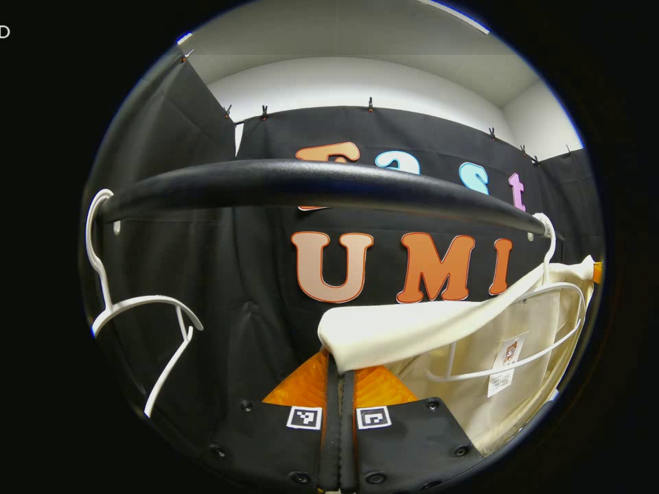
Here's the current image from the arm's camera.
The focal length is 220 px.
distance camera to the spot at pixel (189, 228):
0.67 m
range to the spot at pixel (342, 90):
0.86 m
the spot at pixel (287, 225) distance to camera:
0.83 m
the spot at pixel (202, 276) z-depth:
0.72 m
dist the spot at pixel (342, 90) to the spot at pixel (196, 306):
1.30 m
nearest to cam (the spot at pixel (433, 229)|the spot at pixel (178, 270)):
the spot at pixel (178, 270)
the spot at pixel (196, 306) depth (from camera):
0.66 m
